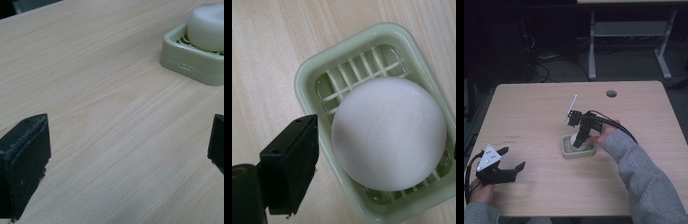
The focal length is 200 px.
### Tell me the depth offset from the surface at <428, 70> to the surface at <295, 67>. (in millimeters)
48

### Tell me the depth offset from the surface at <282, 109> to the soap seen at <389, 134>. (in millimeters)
-67

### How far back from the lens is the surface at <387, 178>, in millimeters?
107

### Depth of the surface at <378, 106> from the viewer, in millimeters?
106

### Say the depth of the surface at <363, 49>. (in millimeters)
133

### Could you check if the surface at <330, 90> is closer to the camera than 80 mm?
Nope.

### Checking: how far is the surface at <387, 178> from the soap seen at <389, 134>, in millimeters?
24

